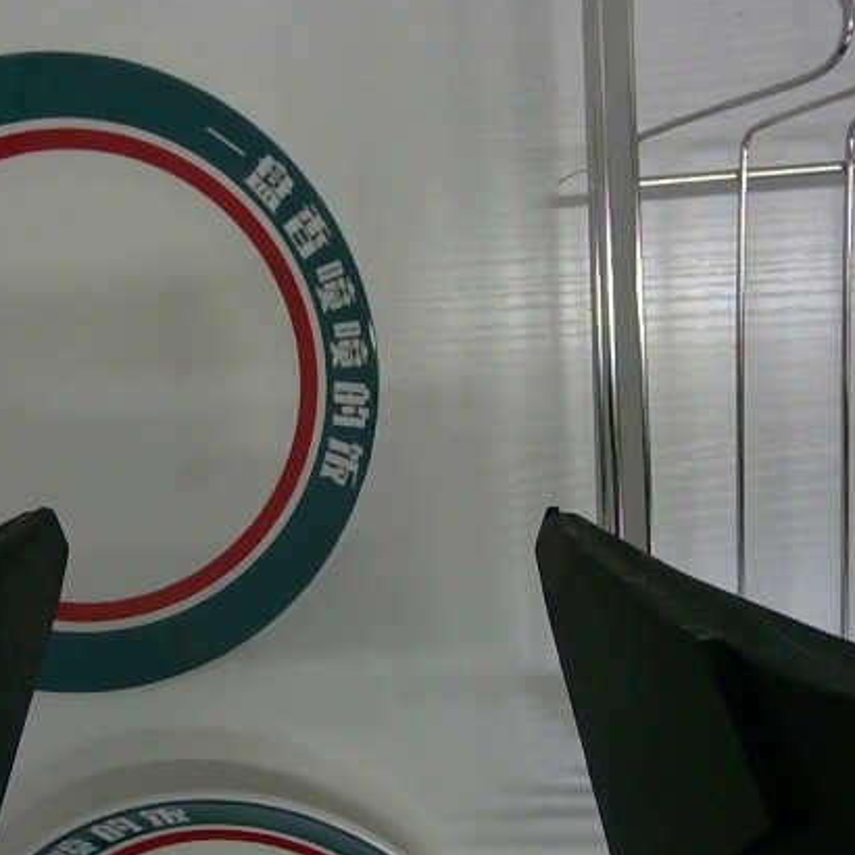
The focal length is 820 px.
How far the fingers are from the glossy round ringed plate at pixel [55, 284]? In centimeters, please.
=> 15.5
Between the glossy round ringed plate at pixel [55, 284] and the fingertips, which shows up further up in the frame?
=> the glossy round ringed plate at pixel [55, 284]
